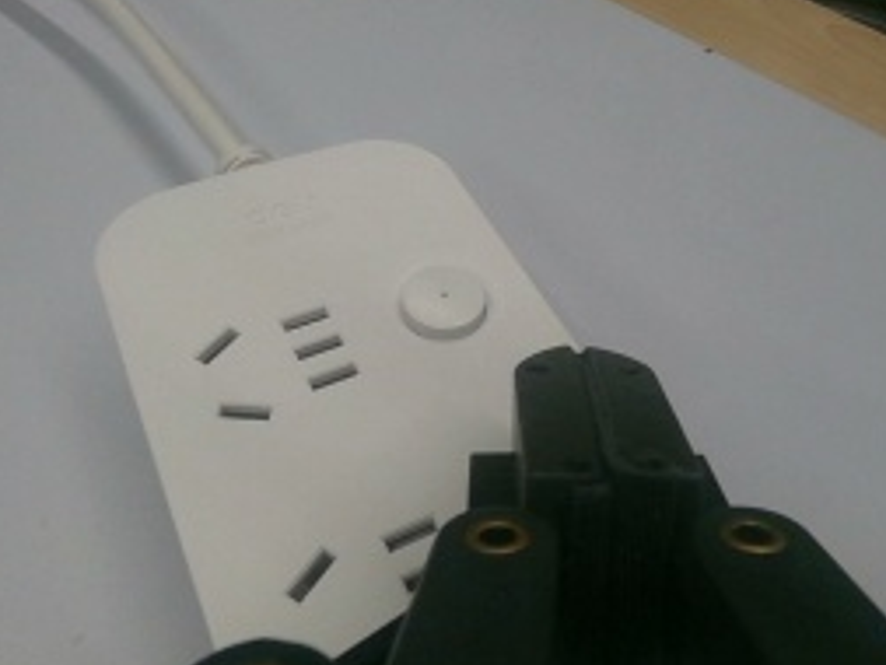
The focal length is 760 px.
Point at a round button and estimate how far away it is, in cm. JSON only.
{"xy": [446, 295], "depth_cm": 12.7}
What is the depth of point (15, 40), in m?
0.212
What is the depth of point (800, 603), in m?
0.062
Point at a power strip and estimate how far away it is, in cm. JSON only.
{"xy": [327, 306], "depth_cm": 12.5}
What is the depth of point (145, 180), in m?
0.184
